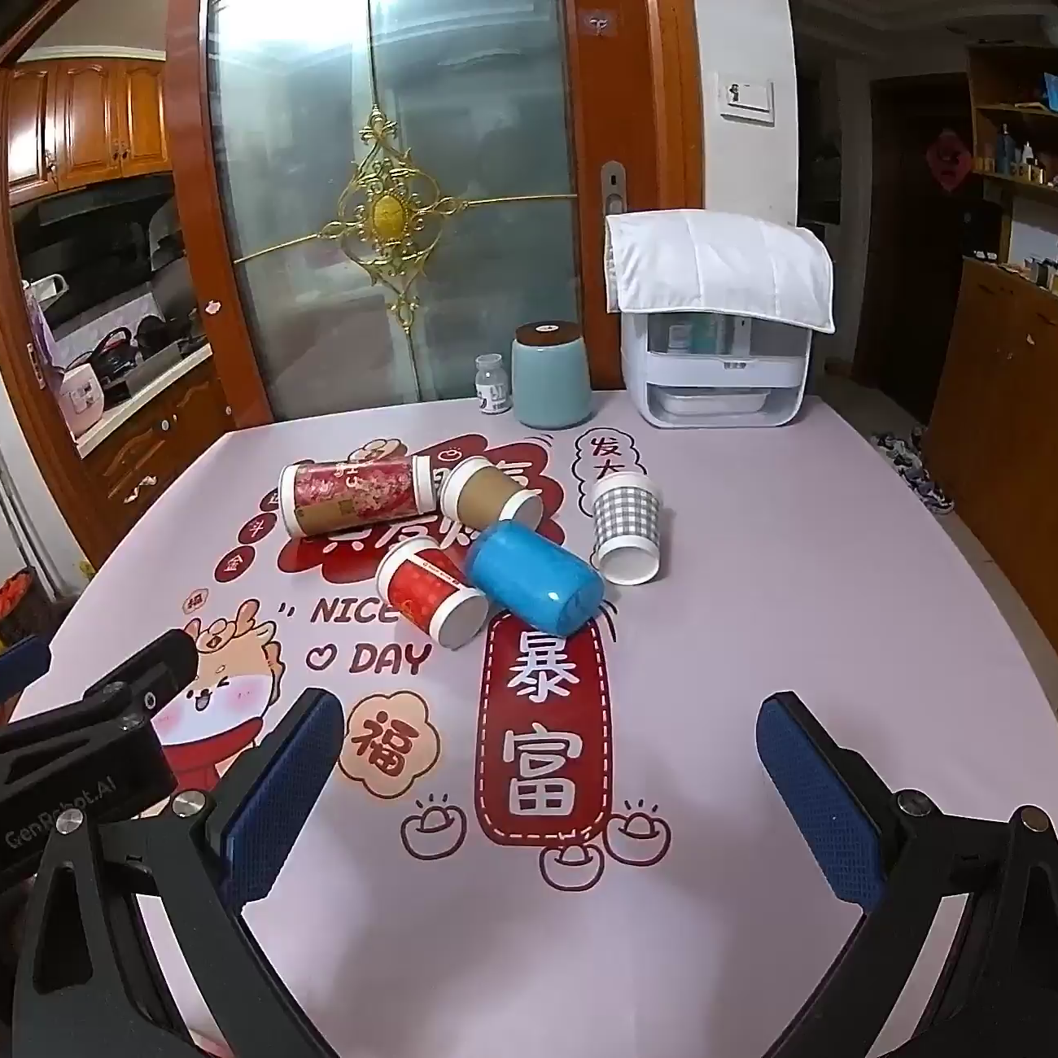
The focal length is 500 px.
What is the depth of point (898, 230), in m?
1.965
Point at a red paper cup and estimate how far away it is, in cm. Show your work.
Location: (421, 582)
Opposite edges: (390, 549), (473, 636)
Size in pixels = √((473 − 390)² + (636 − 549)²) = 120 px
Real size ≈ 9.9 cm
Distance = focal length × real size ÷ size in pixels = 500 × 9.9 ÷ 120 = 41.2 cm
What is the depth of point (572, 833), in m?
0.284
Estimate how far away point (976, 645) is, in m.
0.351
